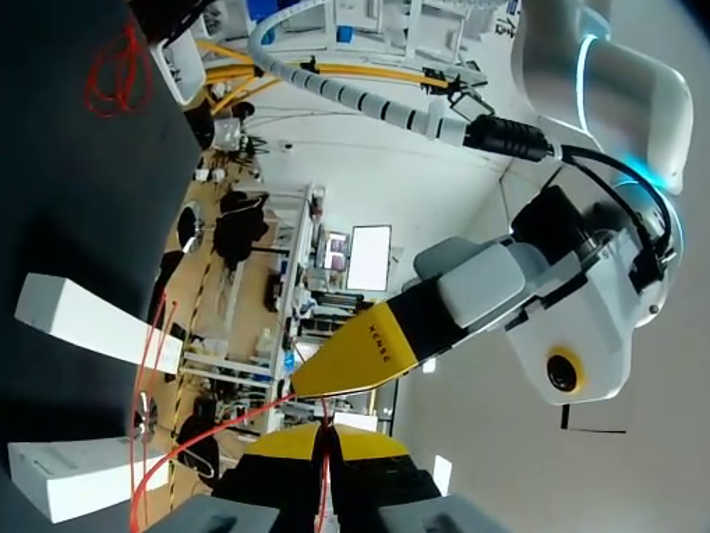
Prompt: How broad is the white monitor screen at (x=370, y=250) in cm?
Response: 33.6cm

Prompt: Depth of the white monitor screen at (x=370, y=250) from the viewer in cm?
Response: 254.8cm

